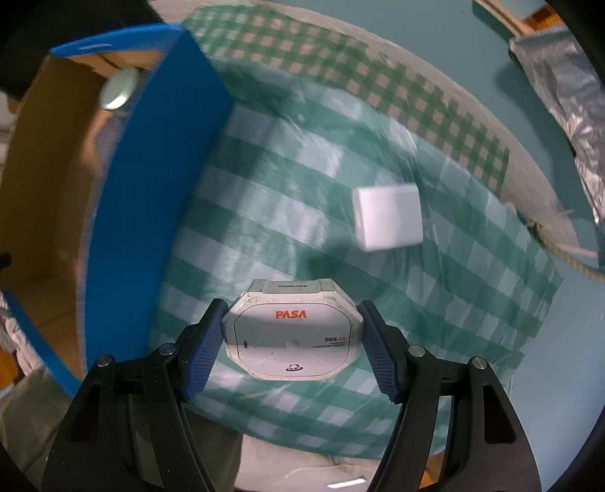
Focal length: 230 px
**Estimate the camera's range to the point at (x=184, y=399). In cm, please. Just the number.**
5.8

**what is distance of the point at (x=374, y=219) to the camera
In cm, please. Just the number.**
16.2

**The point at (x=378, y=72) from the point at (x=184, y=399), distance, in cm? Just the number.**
67.2

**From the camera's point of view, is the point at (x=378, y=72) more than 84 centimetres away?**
nope

